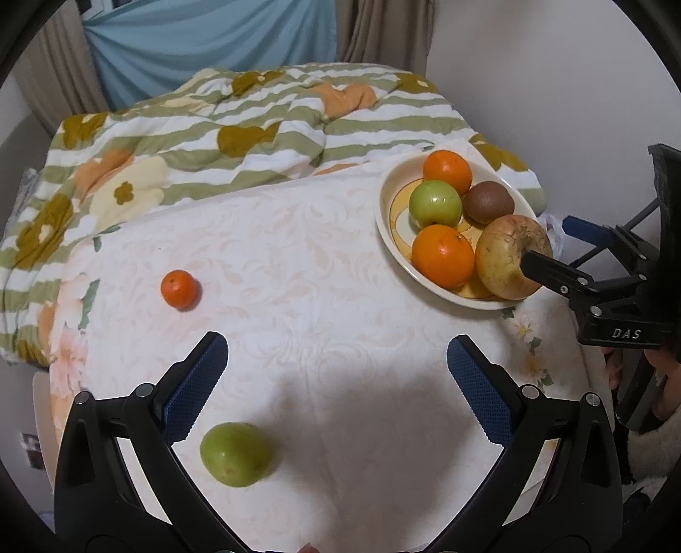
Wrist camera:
<question>What distance separates the white tabletop at pixel (319, 277) from the camera? Reply in plain English.</question>
<answer>About 241 millimeters.</answer>
<question>What's the camera depth reading for the striped quilt at pixel (256, 128)? Reply in plain English.</question>
<answer>Approximately 631 millimeters.</answer>
<question>Is the separation between pixel (199, 236) and the camera under 160 millimeters? Answer yes or no.</question>
<answer>no</answer>
<question>Range to pixel (416, 286)? Reply in plain English.</question>
<answer>It's roughly 239 millimeters from the lens.</answer>
<question>Would you say pixel (459, 78) or pixel (234, 218) is farther from the camera? Reply in plain English.</question>
<answer>Pixel (459, 78) is deeper.</answer>
